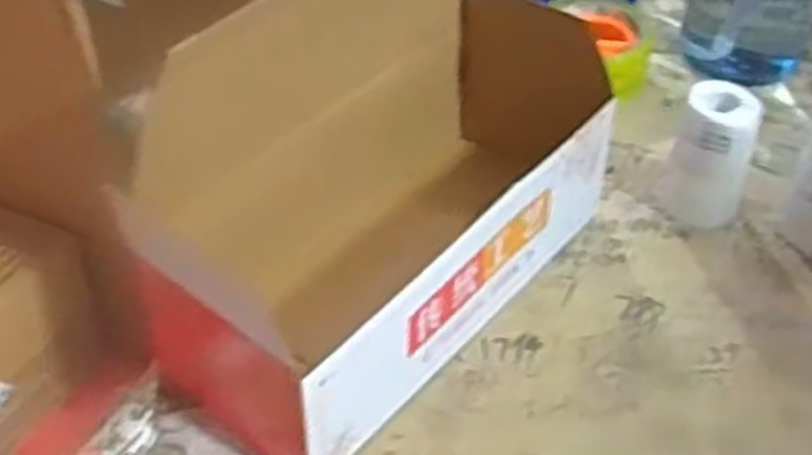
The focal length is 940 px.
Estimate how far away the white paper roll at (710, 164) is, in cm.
65.1
